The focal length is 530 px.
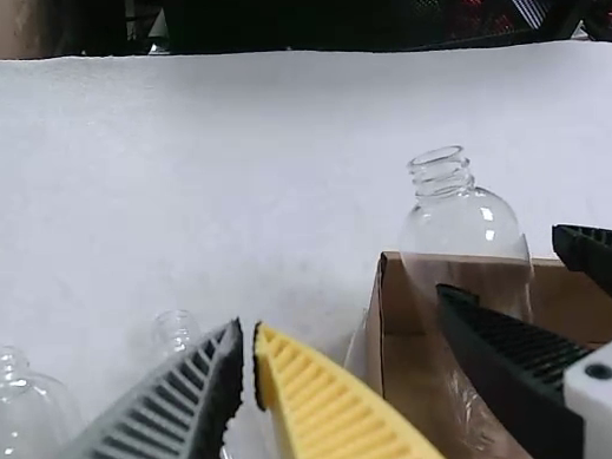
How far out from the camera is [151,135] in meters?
0.339

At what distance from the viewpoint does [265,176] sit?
1.054 feet

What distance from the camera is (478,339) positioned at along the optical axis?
0.133 meters

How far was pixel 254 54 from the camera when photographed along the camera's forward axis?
416 mm

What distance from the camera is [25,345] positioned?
231 mm

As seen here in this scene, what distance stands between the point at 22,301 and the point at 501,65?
38.2cm

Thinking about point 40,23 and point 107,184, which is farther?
point 40,23

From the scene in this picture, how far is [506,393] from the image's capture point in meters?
0.121

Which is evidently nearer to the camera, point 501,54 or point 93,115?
point 93,115

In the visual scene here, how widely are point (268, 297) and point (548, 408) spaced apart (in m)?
0.166

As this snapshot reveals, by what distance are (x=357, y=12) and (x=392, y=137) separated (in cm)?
22.6

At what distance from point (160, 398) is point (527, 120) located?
0.354m

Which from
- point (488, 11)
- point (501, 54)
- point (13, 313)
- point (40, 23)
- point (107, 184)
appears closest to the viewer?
point (13, 313)

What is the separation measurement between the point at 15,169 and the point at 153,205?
8.9cm

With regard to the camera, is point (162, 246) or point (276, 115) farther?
point (276, 115)

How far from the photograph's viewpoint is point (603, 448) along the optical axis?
0.318 ft

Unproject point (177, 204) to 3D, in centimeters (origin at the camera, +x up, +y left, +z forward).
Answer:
(1.4, 7.3, 29.9)

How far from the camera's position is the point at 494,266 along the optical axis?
173 mm

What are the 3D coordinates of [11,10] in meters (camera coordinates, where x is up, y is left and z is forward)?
(0.300, 0.403, 0.714)

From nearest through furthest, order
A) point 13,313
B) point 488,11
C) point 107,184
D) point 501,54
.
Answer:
1. point 13,313
2. point 107,184
3. point 501,54
4. point 488,11

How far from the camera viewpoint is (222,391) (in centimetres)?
10.9

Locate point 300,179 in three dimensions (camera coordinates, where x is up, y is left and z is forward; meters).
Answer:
(0.030, 0.004, 0.322)

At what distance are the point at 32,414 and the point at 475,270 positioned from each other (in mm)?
180
